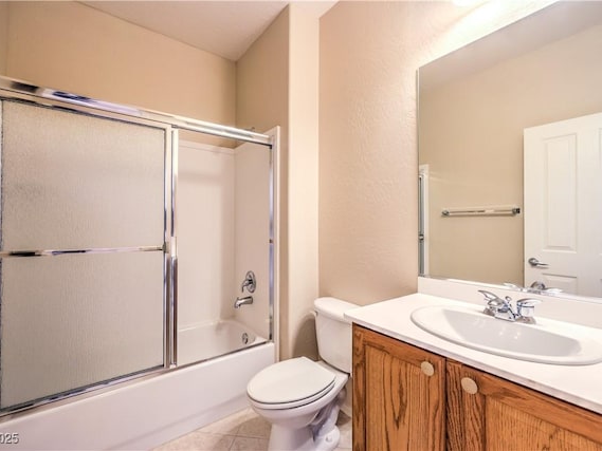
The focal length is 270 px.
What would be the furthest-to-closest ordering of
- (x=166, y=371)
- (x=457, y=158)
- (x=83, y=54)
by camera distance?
(x=83, y=54) → (x=166, y=371) → (x=457, y=158)

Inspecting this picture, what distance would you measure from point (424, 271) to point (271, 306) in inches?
41.1

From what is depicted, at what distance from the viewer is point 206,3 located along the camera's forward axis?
1.78 metres

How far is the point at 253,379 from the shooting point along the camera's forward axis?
1354mm

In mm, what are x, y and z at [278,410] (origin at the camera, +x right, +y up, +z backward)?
(-98, -810, -1174)

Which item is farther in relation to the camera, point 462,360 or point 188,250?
point 188,250

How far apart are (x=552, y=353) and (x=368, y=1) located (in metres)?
1.87

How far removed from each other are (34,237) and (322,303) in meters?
1.53

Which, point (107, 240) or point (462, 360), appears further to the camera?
point (107, 240)

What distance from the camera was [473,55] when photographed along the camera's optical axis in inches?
46.4

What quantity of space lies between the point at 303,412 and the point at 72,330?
50.4 inches

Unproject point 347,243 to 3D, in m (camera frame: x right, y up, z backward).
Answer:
(0.29, -0.11, -1.70)

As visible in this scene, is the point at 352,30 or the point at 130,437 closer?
the point at 130,437

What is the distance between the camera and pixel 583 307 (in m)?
0.90

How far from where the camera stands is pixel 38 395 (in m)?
1.25

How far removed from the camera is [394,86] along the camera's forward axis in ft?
4.74

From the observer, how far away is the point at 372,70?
5.08ft

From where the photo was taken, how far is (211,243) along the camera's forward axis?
232 cm

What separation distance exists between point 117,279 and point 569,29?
7.51ft

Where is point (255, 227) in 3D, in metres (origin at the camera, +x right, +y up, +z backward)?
(-0.36, -0.02, -2.11)

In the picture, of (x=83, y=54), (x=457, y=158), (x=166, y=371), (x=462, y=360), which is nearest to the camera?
(x=462, y=360)

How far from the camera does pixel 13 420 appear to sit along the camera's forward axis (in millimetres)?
1119

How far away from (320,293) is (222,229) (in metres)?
1.06
